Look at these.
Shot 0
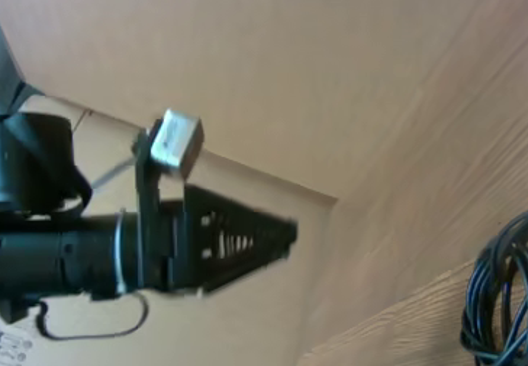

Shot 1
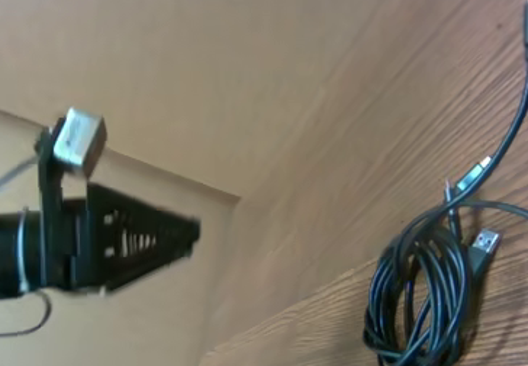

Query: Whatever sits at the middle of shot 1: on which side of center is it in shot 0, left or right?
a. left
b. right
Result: b
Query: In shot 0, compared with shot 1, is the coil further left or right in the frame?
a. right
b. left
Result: a
